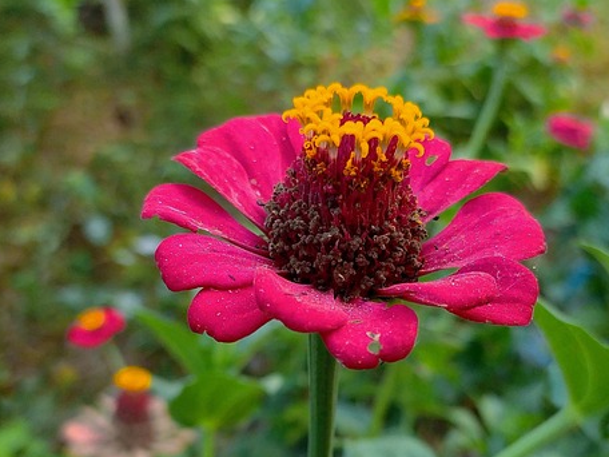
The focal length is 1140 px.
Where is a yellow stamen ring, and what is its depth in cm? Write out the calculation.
Position in the image: (362, 131)
Opposite edges: (286, 111), (432, 130)
Size in the image = sqrt((432 - 286)^2 + (130 - 111)^2) = 147 px
True size ≈ 2.0 cm
Distance = focal length * true size / size in the image = 1140 * 2.0 / 147 = 15.5 cm
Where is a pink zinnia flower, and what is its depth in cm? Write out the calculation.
Position in the image: (343, 229)
Opposite edges: (143, 209), (544, 249)
Size in the image = sqrt((544 - 143)^2 + (249 - 209)^2) = 403 px
True size ≈ 5.4 cm
Distance = focal length * true size / size in the image = 1140 * 5.4 / 403 = 15.3 cm
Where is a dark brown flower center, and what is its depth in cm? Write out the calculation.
Position in the image: (346, 219)
Opposite edges: (345, 114), (353, 298)
Size in the image = sqrt((353 - 345)^2 + (298 - 114)^2) = 184 px
True size ≈ 2.5 cm
Distance = focal length * true size / size in the image = 1140 * 2.5 / 184 = 15.5 cm
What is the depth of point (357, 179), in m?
0.155
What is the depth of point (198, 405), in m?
0.226
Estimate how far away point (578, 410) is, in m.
0.190
